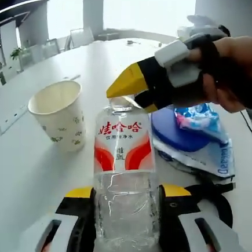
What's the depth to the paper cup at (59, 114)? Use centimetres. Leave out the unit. 10.4
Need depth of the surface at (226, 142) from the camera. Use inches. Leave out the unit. 6.1
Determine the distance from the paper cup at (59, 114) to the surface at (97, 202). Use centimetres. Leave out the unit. 8.5
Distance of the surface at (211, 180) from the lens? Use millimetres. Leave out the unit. 117
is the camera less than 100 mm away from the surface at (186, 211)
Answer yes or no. yes
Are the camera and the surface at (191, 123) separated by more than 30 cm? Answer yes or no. no
